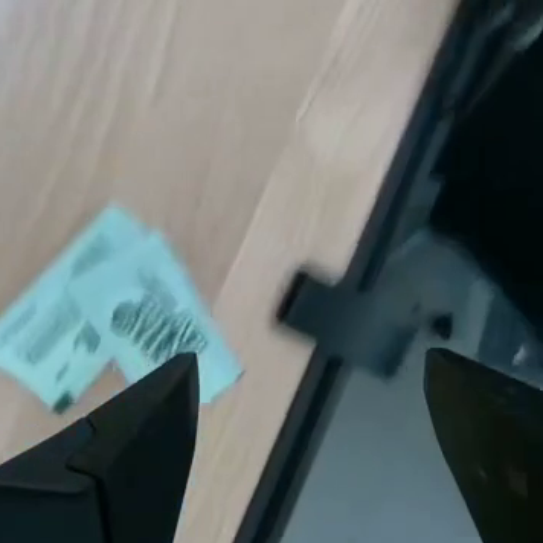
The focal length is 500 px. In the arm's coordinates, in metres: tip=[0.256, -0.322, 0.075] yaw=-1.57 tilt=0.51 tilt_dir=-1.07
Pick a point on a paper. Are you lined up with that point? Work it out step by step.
Paper: at (134, 295)
Spot straight below the gripper: (193, 308)
Gap right in the image ≈ -0.021 m
Gap up in the image ≈ 0.006 m
Image right, in the arm's axes = (cos(yaw), sin(yaw)) = (cos(-1.57), sin(-1.57)) = (0.001, -1.000)
Image up, in the arm's axes = (-sin(yaw), cos(yaw)) = (1.000, 0.001)
Move = gap right · image right + gap up · image up = -0.021 · (0.001, -1.000) + 0.006 · (1.000, 0.001) = (0.006, 0.021) m
Target = tip + move = (0.256, -0.322) + (0.006, 0.021) = (0.262, -0.301) m
Length of the move = √(0.006² + 0.021²) = 0.022 m
Lined up (within 0.02 m)? 0.022 ≥ 0.02, so no
